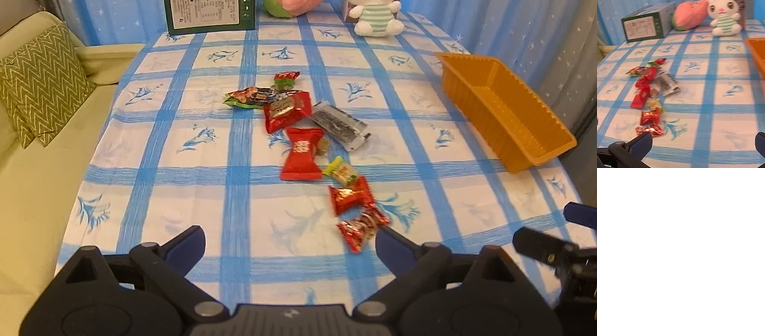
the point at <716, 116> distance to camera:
12 inches.
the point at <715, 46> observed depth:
22 inches.
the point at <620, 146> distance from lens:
3 inches.
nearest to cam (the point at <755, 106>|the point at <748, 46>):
The point at <755, 106>.
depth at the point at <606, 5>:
48 inches.
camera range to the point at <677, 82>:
17 inches.
